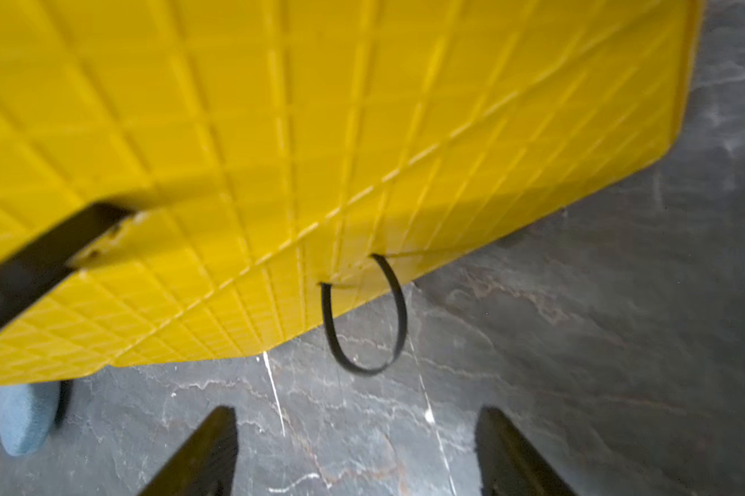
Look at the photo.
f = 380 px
How much space is there between your fingertips and the black loop handle at [363, 319]? Round it. Spell it out.
Seven centimetres.

